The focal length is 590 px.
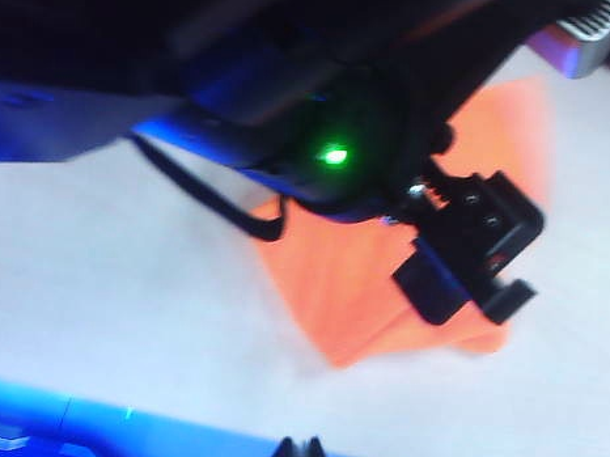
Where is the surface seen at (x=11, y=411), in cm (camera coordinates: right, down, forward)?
(-44.9, 28.1, 96.6)

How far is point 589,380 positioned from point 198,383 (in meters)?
0.265

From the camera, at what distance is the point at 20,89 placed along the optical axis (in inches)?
3.95

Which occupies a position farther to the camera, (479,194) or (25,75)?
(479,194)

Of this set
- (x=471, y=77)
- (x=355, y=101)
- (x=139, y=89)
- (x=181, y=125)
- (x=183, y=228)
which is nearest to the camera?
(x=139, y=89)

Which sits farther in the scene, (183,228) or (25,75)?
(183,228)

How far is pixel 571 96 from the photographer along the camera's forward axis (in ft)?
1.432

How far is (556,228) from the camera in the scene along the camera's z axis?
1.364 feet

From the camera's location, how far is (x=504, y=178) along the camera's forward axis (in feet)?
0.732

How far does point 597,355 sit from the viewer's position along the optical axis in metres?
0.408

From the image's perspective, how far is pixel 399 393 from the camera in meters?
0.369

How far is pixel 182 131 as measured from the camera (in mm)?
155

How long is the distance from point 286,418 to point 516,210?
0.205 m

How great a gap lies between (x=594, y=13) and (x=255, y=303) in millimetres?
237

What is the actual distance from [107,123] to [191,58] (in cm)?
2.3

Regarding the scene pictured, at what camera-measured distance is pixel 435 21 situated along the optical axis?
128 mm

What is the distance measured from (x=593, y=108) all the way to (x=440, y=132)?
0.951 feet

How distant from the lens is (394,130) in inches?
7.73

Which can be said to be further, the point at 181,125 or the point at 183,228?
the point at 183,228

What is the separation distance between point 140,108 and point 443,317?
145 mm

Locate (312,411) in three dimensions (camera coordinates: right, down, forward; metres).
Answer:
(0.005, 0.108, 0.355)

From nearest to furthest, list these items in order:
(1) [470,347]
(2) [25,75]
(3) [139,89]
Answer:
(2) [25,75] → (3) [139,89] → (1) [470,347]

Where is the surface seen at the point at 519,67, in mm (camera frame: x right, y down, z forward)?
(159, -120, 429)
